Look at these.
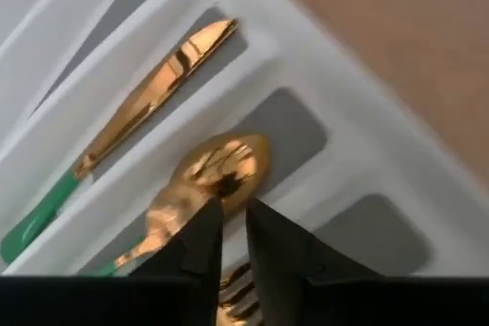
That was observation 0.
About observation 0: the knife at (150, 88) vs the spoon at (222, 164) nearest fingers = the spoon
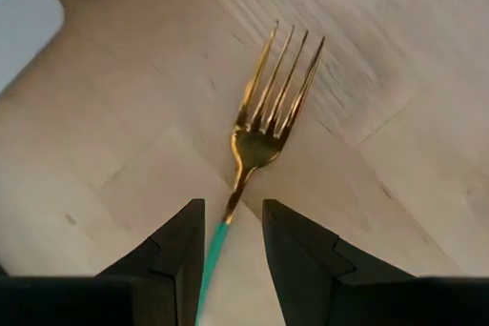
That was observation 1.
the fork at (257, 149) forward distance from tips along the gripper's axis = 1.7 cm
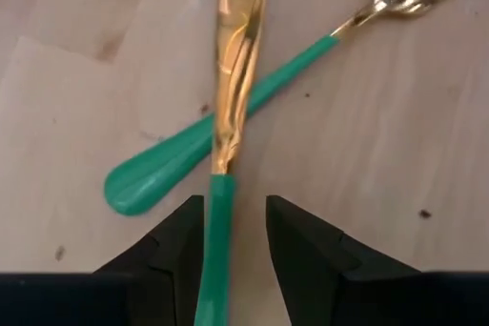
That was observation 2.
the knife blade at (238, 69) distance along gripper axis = 2.9 cm
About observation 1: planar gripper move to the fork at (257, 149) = right by 0.8 cm, then up by 1.7 cm
